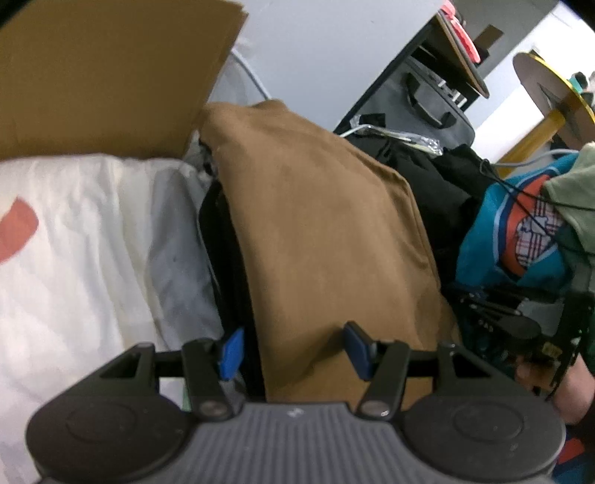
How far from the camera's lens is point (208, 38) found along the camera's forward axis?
0.17m

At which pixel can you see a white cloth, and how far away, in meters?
(74, 261), 0.172 meters

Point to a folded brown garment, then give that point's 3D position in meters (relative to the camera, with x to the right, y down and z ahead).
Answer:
(316, 231), at (0.015, -0.022, 0.182)

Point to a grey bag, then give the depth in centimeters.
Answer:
[428,93], 47.1 centimeters

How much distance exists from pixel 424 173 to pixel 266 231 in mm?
332

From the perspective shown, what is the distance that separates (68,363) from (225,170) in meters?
0.17

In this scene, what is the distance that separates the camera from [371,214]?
227 millimetres

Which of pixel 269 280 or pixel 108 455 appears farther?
pixel 269 280

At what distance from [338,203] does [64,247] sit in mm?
230

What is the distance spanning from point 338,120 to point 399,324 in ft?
0.94

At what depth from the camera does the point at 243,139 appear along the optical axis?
7.00 inches

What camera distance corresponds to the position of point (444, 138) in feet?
1.75

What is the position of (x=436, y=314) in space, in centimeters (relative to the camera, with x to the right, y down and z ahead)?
(15.0, 5.2, 26.0)

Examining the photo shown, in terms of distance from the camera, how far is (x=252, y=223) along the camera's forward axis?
155mm

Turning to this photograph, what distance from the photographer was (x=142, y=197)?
8.73 inches

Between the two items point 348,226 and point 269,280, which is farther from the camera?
point 348,226

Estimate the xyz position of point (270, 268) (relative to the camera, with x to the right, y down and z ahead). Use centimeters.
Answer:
(-1.3, 0.2, 15.1)

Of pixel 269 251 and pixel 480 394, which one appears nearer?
pixel 480 394

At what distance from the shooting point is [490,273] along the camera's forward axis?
26.7cm

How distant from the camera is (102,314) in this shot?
0.17 m
